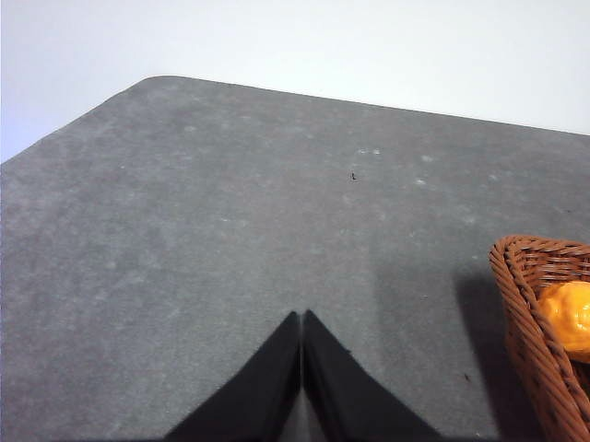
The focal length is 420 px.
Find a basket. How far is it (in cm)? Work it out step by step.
Pixel: (527, 262)
Edges: (539, 238), (539, 421)
Apparent size = 421 - 238 = 183 px
Actual size ≈ 11.6 cm
Depth = focal length * actual size / apparent size = 420 * 11.6 / 183 = 26.6 cm
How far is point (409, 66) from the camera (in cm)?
69.2
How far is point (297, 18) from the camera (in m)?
0.67
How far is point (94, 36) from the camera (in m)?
0.71
